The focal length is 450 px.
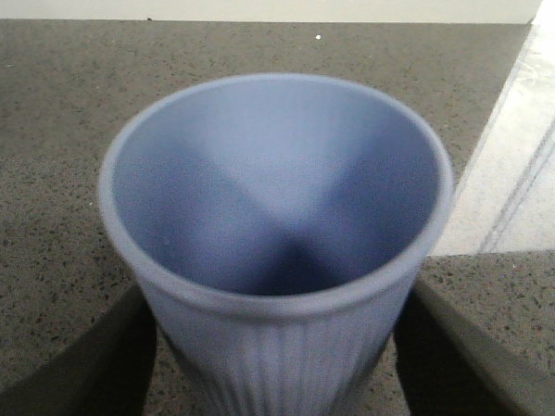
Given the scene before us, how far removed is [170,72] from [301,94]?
0.747 ft

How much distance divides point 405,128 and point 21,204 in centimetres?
20.5

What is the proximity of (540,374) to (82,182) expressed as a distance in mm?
237

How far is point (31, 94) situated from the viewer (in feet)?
1.029

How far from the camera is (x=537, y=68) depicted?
40.5 cm

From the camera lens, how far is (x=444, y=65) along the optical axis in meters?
0.395

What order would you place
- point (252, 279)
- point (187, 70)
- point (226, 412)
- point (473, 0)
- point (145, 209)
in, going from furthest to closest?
point (473, 0) > point (187, 70) > point (252, 279) > point (145, 209) > point (226, 412)

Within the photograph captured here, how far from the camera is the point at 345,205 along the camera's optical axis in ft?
0.513

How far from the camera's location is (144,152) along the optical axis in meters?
0.134

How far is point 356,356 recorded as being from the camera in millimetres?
92

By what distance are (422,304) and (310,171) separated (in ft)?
0.210

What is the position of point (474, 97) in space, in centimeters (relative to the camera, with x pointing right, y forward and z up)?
(15.6, 35.9, 8.7)

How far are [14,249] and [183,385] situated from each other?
0.180m

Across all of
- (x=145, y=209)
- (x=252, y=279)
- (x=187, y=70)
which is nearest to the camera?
(x=145, y=209)

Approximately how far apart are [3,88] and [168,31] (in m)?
0.143

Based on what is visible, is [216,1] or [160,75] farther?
[216,1]

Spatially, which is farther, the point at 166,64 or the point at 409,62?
the point at 409,62

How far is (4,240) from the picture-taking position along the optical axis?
22.2 cm

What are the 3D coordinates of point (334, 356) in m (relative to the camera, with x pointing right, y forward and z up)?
(0.012, 0.095, -0.031)

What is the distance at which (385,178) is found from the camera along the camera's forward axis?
0.139 m

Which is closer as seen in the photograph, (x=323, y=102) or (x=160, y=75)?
(x=323, y=102)

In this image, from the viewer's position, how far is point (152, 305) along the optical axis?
0.095 metres

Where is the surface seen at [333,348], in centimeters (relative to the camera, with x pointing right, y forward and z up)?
(1.1, 9.3, -2.9)
